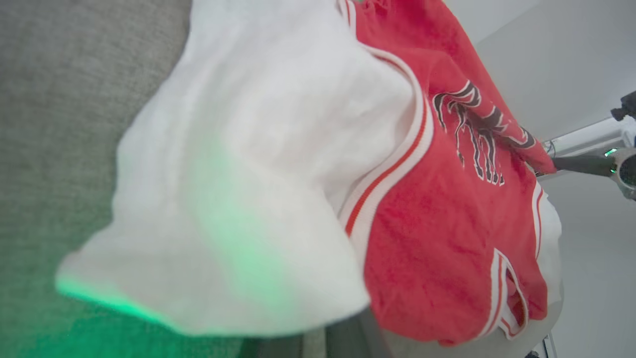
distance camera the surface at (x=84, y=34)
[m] 0.06 m
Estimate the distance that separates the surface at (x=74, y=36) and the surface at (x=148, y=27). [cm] 2 cm
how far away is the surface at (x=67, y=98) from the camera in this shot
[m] 0.06 m
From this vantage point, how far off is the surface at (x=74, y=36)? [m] 0.06 m
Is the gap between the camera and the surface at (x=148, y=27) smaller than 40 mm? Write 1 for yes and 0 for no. 0
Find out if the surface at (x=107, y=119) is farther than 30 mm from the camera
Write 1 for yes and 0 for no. 1
